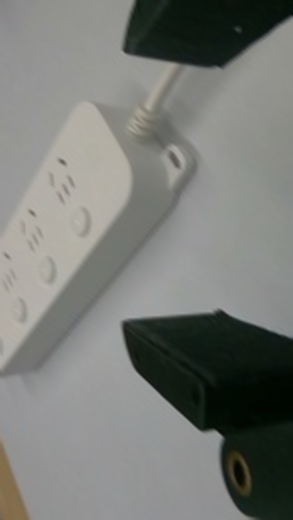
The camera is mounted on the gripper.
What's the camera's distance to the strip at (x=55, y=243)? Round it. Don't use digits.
Twenty-five centimetres
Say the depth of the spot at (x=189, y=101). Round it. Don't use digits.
Twenty-one centimetres
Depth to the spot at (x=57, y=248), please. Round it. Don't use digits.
Twenty-five centimetres
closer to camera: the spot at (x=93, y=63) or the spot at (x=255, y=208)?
The spot at (x=255, y=208)
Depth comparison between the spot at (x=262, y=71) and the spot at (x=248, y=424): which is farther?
The spot at (x=262, y=71)
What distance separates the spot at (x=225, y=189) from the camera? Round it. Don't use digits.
Twenty centimetres
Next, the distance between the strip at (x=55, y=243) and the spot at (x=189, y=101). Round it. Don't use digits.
Eleven centimetres
